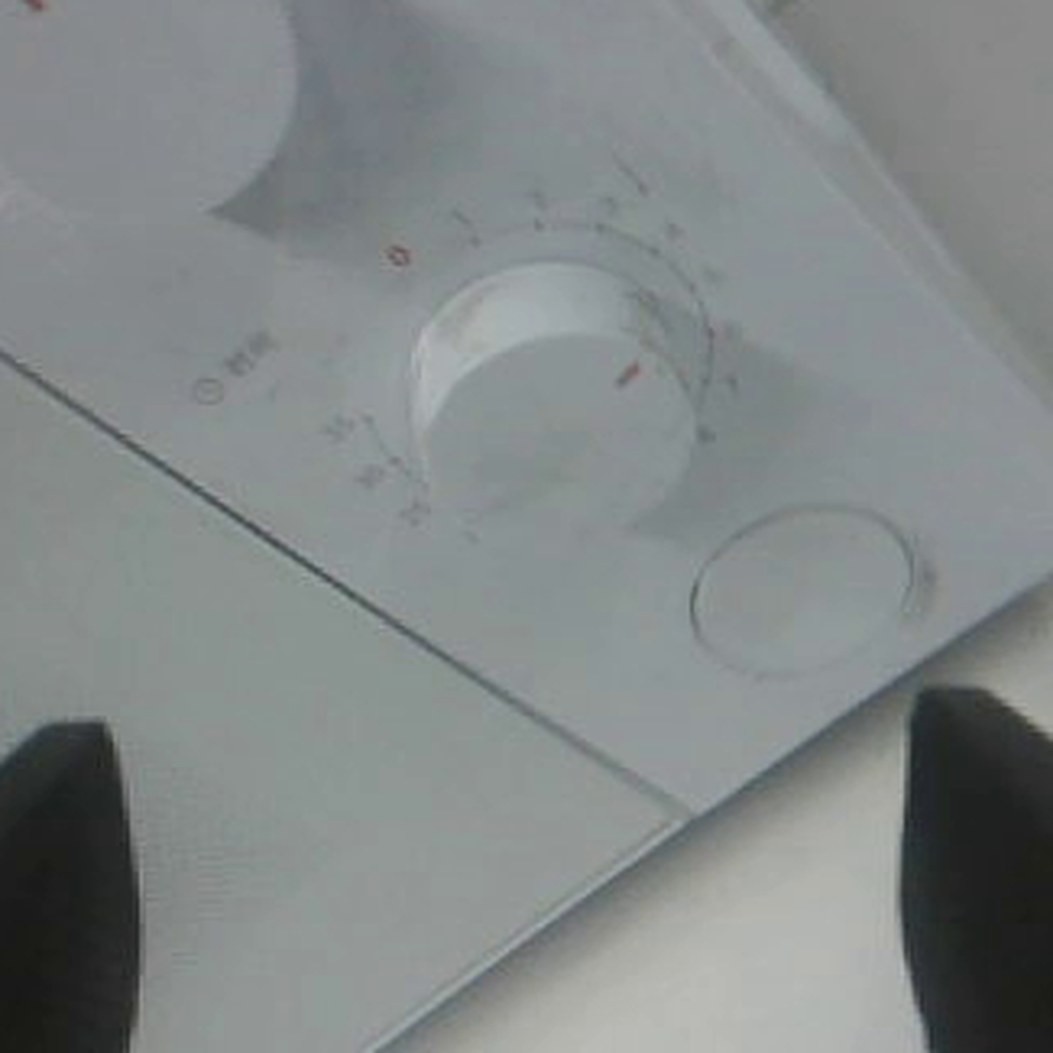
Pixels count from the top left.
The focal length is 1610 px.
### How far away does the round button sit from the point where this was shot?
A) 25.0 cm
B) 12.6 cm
A

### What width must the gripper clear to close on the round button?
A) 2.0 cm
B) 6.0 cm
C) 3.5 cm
C

